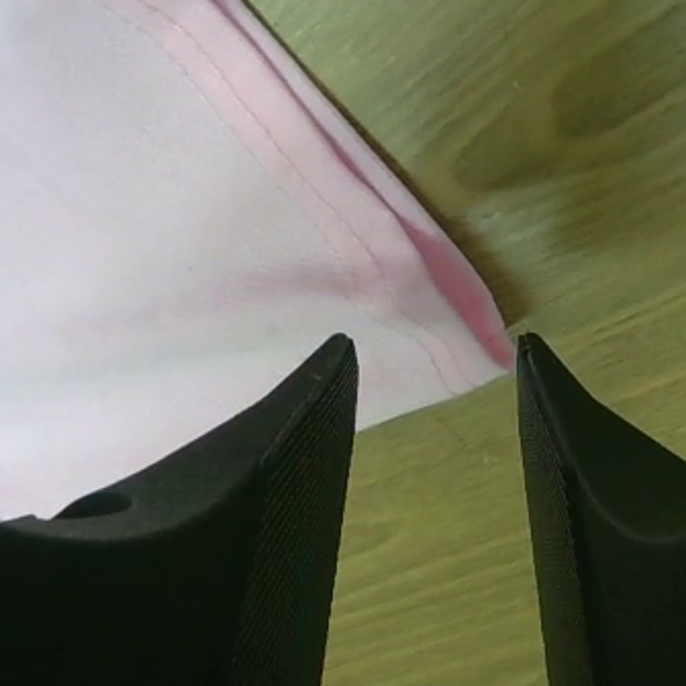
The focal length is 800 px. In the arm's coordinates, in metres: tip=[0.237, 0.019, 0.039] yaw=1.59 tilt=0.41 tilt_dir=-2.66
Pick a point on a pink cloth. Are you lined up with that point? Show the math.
Pink cloth: at (94, 213)
Where the gripper would land: (460, 277)
Gap right in the picture ≈ -0.083 m
Gap up in the picture ≈ 0.010 m
Picture right, in the arm's axes = (cos(yaw), sin(yaw)) = (cos(1.59), sin(1.59)) = (-0.019, 1.000)
Picture up, in the arm's axes = (-sin(yaw), cos(yaw)) = (-1.000, -0.019)
Move = gap right × picture right + gap up × picture up = -0.083 × (-0.019, 1.000) + 0.010 × (-1.000, -0.019) = (-0.008, -0.083) m
Goal = tip + move = (0.237, 0.019) + (-0.008, -0.083) = (0.229, -0.064) m
Distance to move = √((-0.008)² + (-0.083)²) = 0.083 m
Lined up (within 0.02 m)? 0.083 ≥ 0.02, so no
